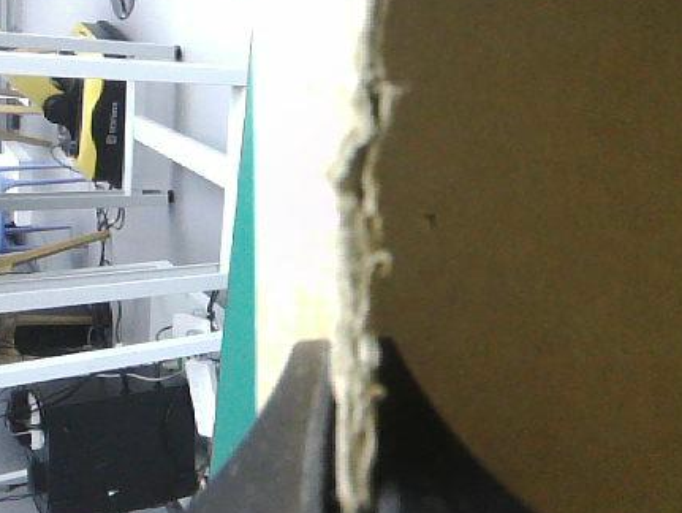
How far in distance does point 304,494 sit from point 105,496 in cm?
244.4

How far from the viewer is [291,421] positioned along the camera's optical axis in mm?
93

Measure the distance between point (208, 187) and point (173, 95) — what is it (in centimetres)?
55.9

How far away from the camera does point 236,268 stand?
2.068 ft

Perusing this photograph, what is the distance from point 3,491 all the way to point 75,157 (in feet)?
5.18

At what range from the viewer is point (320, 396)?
0.10m

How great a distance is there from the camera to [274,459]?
0.09 metres

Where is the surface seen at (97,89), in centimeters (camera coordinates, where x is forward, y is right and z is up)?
(332.7, -104.8, 72.0)

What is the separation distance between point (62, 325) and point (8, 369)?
174.3 centimetres

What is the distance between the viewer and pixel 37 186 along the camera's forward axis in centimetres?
359.5

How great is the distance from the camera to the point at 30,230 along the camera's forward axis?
3.87 m

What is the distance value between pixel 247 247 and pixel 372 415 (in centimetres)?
52.2

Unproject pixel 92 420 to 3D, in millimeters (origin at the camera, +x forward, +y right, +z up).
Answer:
(2301, -711, -466)

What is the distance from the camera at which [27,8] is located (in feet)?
16.79

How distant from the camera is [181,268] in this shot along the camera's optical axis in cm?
234.1

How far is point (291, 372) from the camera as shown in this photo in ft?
0.35

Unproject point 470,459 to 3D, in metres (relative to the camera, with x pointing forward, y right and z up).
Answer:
(0.085, 0.014, -0.021)
